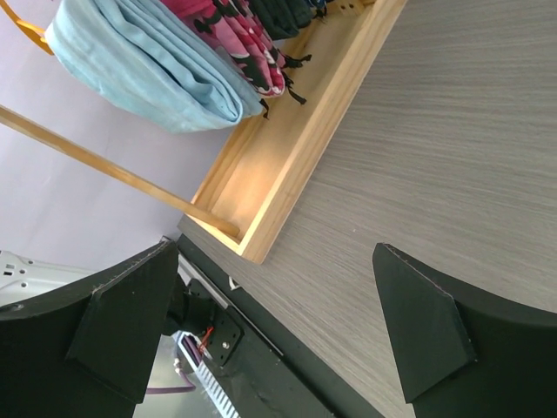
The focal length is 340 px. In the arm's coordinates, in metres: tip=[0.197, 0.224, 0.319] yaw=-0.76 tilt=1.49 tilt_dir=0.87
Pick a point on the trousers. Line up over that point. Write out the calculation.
Trousers: pixel (148, 61)
Where the gripper would land: (470, 355)
Offset right in the image ~ -0.174 m
Offset up in the image ~ 0.291 m
Image right, in the arm's axes = (cos(yaw), sin(yaw)) = (cos(-0.76), sin(-0.76)) = (0.725, -0.689)
Image up, in the arm's axes = (-sin(yaw), cos(yaw)) = (0.689, 0.725)
Move = offset right * image right + offset up * image up = -0.174 * (0.725, -0.689) + 0.291 * (0.689, 0.725) = (0.074, 0.331) m
Target = tip + move = (0.197, 0.224) + (0.074, 0.331) = (0.271, 0.555) m
Distance to move = sqrt(0.074**2 + 0.331**2) = 0.339 m
Lined up before moving (within 0.02 m)? 0.339 >= 0.02, so no
